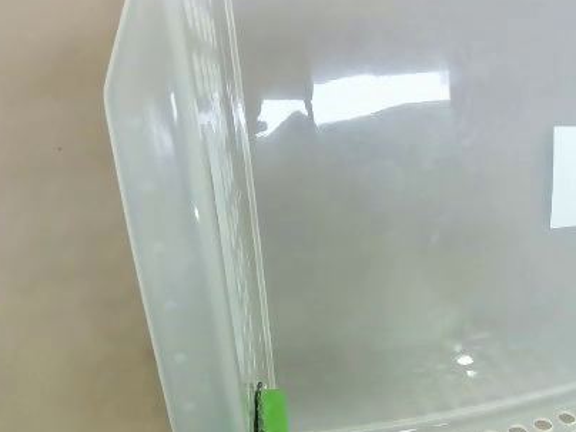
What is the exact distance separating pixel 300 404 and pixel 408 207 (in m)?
0.08

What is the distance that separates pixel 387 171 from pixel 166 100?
0.310 feet

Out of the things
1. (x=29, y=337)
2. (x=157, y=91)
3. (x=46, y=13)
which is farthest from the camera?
(x=29, y=337)

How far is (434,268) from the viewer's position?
0.17 meters

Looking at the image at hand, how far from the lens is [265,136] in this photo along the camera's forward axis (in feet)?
0.49

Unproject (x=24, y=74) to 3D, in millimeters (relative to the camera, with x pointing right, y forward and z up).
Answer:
(-80, 143, 46)

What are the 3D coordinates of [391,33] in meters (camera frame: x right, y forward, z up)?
(0.031, 0.146, 0.054)

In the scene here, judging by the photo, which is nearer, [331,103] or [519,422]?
[331,103]

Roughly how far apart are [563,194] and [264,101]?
0.351 feet

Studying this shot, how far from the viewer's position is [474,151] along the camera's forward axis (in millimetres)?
158

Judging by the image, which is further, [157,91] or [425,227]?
[425,227]

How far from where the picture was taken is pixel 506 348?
17.6cm

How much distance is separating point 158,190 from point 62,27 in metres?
0.10

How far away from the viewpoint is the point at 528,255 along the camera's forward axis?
0.551 feet

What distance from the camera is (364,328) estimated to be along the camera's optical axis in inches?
6.64

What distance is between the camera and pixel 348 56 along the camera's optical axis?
0.15 m

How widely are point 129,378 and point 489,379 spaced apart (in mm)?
134

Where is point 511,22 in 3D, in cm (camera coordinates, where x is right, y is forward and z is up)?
(7.2, 14.8, 6.3)

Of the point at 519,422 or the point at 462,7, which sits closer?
the point at 462,7

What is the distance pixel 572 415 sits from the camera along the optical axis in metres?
0.17

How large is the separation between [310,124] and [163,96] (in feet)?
0.26

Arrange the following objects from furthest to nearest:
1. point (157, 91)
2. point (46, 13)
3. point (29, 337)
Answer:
point (29, 337) → point (46, 13) → point (157, 91)

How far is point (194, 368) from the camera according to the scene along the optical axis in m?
0.09
